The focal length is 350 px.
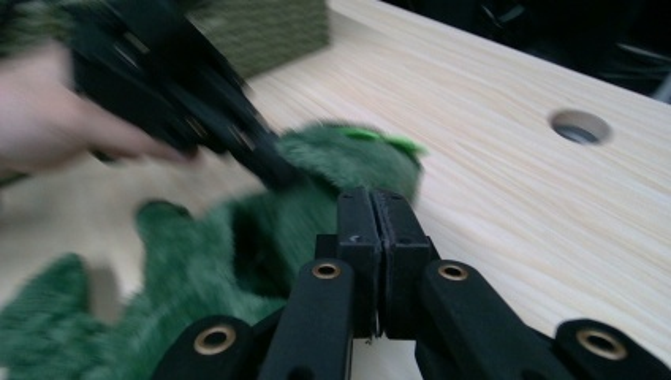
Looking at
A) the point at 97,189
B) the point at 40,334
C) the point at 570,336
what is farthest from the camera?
the point at 97,189

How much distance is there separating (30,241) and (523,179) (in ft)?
1.27

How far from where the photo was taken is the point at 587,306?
203 millimetres

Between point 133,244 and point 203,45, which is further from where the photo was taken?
point 133,244

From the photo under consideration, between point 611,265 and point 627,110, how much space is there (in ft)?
0.60

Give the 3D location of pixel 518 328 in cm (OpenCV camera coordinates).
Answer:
(2.9, 2.2, 5.4)

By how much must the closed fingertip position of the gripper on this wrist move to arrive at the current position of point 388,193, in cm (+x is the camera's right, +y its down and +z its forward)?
(0.7, -0.5, -0.8)

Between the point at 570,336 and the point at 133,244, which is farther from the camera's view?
the point at 133,244

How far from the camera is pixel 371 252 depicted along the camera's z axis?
0.07m

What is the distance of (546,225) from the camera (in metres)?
0.24

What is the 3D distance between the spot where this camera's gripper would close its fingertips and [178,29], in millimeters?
141

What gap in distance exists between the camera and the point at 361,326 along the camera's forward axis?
7.6 centimetres

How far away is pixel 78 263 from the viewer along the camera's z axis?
0.24 m

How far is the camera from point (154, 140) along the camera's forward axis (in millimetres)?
177

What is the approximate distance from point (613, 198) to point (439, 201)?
0.13 metres

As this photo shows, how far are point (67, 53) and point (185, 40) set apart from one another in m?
0.05

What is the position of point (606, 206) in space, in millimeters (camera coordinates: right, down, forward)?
(197, 12, 248)

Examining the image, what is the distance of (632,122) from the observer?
306 millimetres

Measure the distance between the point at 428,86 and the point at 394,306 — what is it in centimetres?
32.9

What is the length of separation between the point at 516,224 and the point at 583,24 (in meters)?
1.41

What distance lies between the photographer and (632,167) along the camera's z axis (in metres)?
0.27

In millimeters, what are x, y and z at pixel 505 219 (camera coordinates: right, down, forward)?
(123, 21, 247)

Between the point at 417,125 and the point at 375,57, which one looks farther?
the point at 375,57

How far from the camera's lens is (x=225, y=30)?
0.34m

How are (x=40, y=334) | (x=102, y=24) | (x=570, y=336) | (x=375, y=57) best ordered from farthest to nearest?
1. (x=375, y=57)
2. (x=40, y=334)
3. (x=102, y=24)
4. (x=570, y=336)

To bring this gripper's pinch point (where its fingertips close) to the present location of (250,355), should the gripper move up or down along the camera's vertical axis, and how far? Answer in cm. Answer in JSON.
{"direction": "down", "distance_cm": 2.1}

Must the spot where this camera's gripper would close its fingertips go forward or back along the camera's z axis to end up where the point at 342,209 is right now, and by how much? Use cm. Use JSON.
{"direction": "back", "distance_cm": 2.0}
